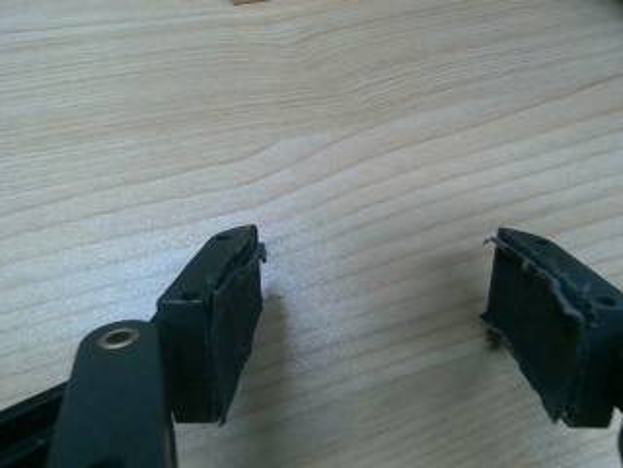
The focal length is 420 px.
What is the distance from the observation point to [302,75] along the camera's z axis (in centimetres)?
15.4

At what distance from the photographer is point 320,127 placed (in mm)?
141

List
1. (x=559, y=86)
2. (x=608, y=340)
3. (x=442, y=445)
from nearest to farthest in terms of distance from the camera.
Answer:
1. (x=608, y=340)
2. (x=442, y=445)
3. (x=559, y=86)

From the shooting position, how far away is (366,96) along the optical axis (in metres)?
0.148

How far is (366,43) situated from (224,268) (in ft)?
0.398

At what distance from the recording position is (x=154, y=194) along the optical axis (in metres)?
0.130

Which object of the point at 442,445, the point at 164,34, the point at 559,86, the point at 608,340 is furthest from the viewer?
the point at 164,34

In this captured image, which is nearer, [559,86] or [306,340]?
[306,340]

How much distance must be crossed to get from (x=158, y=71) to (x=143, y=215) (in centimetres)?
6.3

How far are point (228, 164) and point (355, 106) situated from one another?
1.89 inches

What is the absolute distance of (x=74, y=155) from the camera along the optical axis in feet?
0.454

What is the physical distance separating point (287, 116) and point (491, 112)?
2.76 inches

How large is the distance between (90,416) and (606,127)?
0.533 feet

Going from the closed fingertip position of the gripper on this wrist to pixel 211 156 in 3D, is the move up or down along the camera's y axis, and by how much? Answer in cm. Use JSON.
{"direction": "up", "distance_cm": 3.2}

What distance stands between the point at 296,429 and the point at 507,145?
10.7cm

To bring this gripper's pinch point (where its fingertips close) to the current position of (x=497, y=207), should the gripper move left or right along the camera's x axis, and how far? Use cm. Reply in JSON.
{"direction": "right", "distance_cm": 3.9}

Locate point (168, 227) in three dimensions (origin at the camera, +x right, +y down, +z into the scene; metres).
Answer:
(-0.041, -0.002, 0.124)

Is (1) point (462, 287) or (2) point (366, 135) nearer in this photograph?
(1) point (462, 287)

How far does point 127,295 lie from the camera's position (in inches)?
4.48

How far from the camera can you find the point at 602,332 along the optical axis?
0.062 meters

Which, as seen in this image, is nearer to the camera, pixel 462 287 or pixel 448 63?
pixel 462 287

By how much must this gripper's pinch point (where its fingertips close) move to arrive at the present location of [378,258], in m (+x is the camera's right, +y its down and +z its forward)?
(0.003, -0.001, 0.003)

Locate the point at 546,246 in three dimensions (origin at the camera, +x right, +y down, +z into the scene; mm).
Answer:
(46, 2, 81)

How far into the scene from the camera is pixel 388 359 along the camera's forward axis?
10.3 centimetres

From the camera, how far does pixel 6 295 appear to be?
11.5cm

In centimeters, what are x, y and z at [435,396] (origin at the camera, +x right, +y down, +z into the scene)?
(2.9, 3.8, 9.8)

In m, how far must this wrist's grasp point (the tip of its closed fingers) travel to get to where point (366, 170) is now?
0.033
